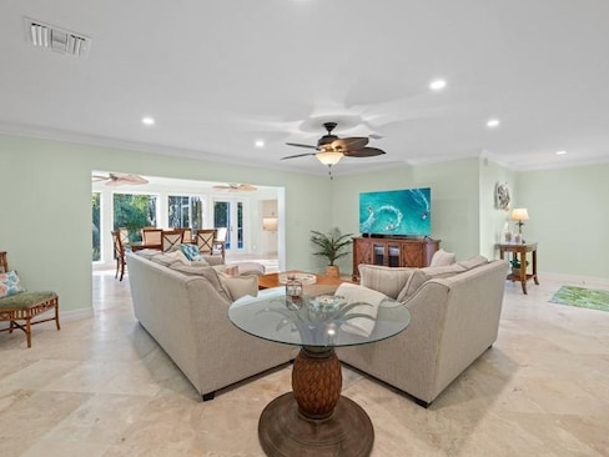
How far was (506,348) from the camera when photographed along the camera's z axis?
3180mm

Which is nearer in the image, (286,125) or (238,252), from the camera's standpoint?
(286,125)

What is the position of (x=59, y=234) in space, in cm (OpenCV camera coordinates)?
(-296, 6, 370)

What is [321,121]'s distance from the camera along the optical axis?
3390 millimetres

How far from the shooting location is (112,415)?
6.63 feet

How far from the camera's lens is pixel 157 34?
177cm

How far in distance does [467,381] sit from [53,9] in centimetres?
355

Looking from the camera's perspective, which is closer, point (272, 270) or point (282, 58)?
point (282, 58)

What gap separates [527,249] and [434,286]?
14.2 ft

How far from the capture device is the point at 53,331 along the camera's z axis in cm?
340

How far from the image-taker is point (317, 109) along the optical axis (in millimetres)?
3021

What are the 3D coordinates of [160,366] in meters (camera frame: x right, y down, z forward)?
(-1.22, 1.16, 2.67)

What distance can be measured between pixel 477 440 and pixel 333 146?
2.58 m

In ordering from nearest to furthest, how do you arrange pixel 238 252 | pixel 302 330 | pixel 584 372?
1. pixel 302 330
2. pixel 584 372
3. pixel 238 252

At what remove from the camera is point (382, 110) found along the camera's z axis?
311cm

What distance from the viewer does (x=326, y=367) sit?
1837 millimetres

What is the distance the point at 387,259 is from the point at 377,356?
3.59 m

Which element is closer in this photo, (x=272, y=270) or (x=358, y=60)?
(x=358, y=60)

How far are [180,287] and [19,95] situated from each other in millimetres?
2262

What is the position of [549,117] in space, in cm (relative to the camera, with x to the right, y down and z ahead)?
(258, -118, 349)

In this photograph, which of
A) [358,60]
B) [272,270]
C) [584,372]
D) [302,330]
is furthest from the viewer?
[272,270]

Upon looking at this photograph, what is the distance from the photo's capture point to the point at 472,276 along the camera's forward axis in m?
2.35

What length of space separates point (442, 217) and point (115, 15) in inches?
214
